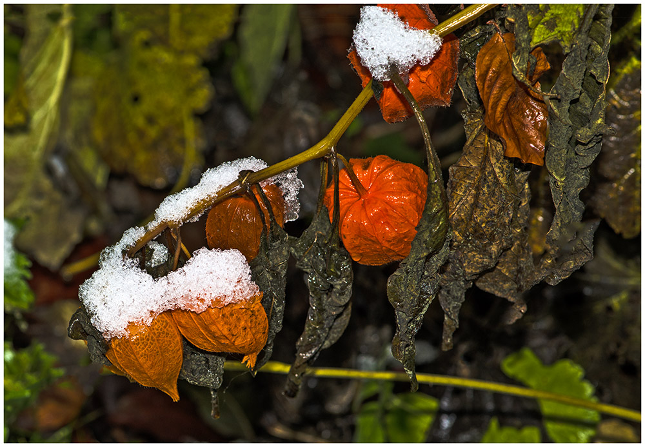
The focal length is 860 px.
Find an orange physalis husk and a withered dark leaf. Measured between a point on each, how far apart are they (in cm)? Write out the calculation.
Orange physalis husk: pixel (513, 100), depth: about 34.6 cm
Withered dark leaf: pixel (479, 217), depth: about 35.1 cm
Offset in the image plane: about 4.8 cm
Depth offset = 35.1 - 34.6 = 0.5 cm
Distance = sqrt(offset in the image plane^2 + depth offset^2) = sqrt(4.8^2 + 0.5^2) = 4.8 cm
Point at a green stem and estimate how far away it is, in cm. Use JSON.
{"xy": [446, 383], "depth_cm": 45.4}
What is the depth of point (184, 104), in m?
0.62
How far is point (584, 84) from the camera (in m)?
0.34
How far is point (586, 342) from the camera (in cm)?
56.4
